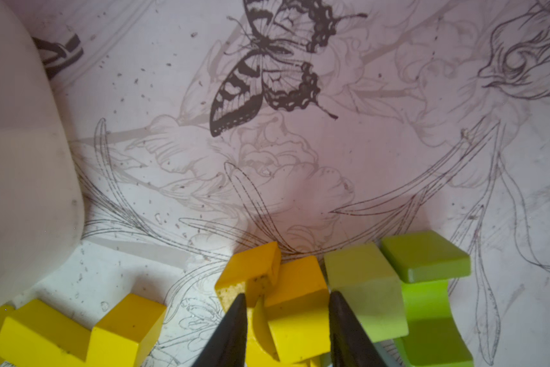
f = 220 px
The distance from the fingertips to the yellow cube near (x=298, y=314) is 0.5 cm.
